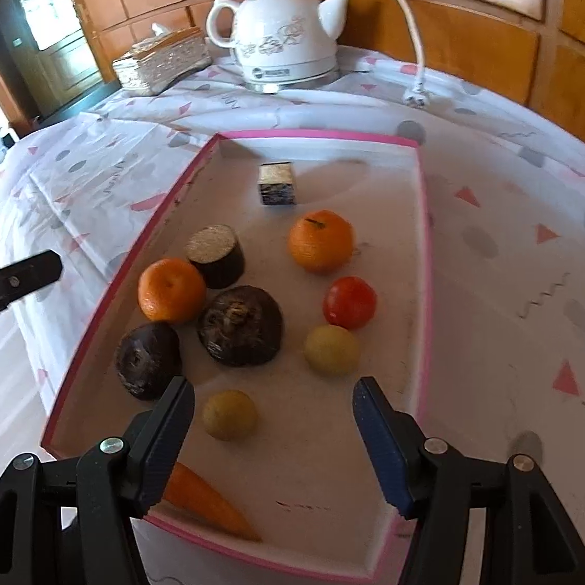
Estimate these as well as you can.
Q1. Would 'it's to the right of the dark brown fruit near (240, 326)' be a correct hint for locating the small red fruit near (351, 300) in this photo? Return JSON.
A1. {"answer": "yes"}

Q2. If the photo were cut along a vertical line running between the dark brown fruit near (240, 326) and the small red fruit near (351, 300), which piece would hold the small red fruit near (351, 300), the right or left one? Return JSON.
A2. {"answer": "right"}

